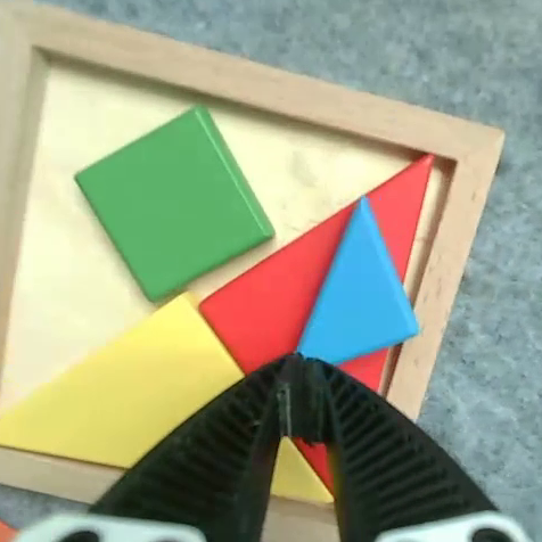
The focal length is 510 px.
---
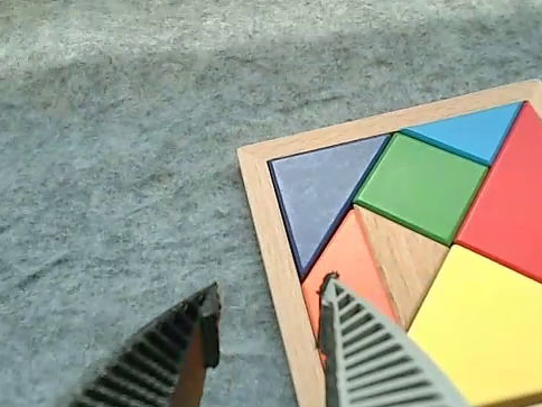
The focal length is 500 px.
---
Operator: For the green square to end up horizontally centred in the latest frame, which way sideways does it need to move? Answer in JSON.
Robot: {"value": "left"}
